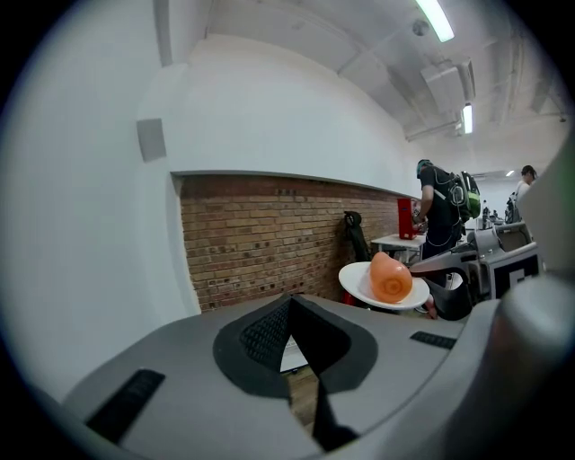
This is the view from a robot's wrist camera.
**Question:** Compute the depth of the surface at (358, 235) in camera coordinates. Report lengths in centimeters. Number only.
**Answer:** 111.2

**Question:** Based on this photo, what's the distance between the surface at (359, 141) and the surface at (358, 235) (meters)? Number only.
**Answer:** 1.094

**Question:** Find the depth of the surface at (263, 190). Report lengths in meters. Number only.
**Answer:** 0.994

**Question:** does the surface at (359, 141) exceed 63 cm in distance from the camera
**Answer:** yes

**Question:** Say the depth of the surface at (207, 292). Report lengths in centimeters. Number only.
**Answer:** 83.2

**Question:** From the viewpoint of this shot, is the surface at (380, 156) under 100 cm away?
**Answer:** no

